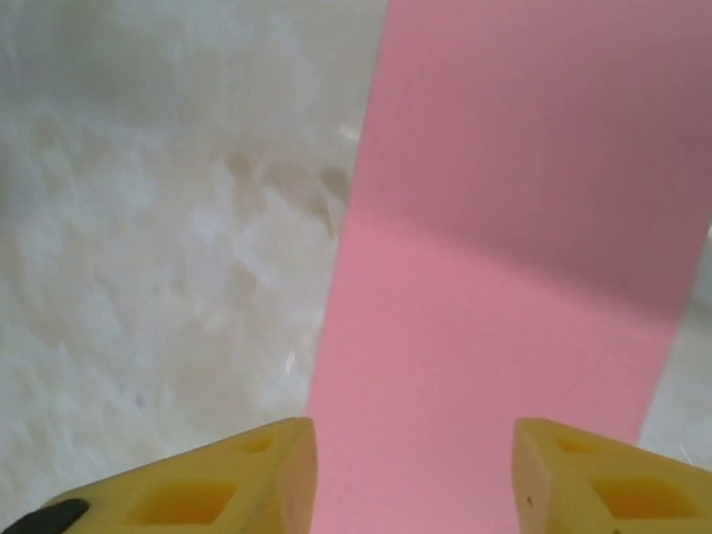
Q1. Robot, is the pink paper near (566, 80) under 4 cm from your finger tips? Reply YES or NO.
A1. NO

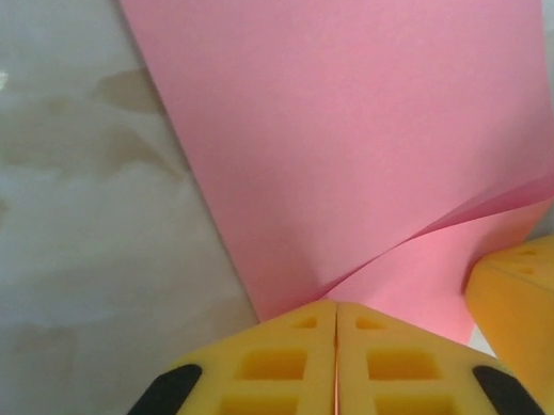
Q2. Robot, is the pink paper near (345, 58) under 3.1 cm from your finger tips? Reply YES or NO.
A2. NO

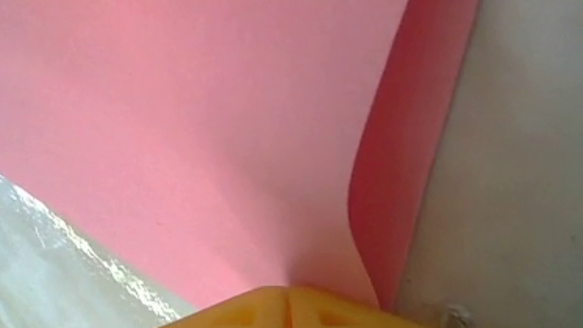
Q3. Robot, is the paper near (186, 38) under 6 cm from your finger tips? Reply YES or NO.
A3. YES

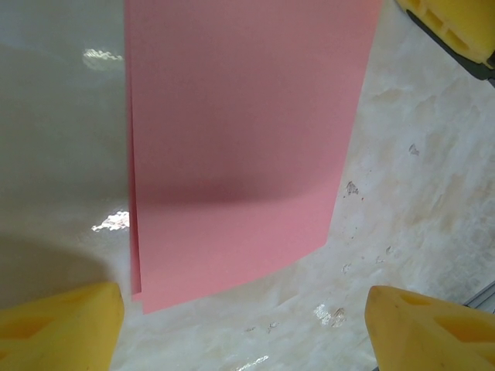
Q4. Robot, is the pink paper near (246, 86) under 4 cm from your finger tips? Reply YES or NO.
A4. NO

